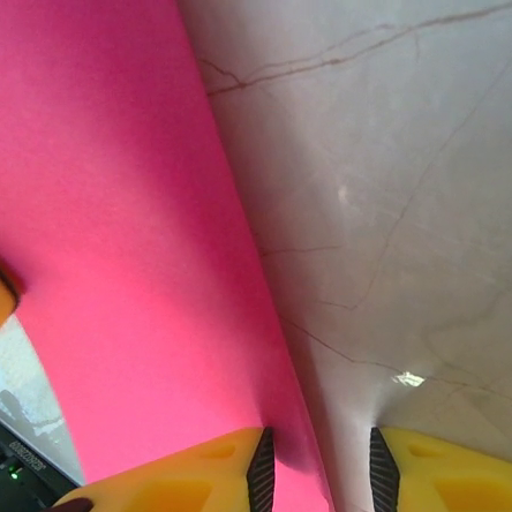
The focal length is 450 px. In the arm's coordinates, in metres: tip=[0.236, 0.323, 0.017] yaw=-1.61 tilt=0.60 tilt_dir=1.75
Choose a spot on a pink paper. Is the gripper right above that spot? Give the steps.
Pink paper: pixel (91, 175)
Spot straight below the gripper: (340, 425)
Error right in the picture ~ -0.045 m
Error up in the picture ~ 0.051 m
Picture right, in the arm's axes = (cos(yaw), sin(yaw)) = (cos(-1.61), sin(-1.61)) = (-0.039, -0.999)
Picture up, in the arm's axes = (-sin(yaw), cos(yaw)) = (0.999, -0.039)
Move = error right * picture right + error up * picture up = -0.045 * (-0.039, -0.999) + 0.051 * (0.999, -0.039) = (0.053, 0.043) m
Target = tip + move = (0.236, 0.323) + (0.053, 0.043) = (0.289, 0.366) m
Distance to move = sqrt(0.053**2 + 0.043**2) = 0.068 m
Lined up (within 0.02 m)? 0.068 >= 0.02, so no
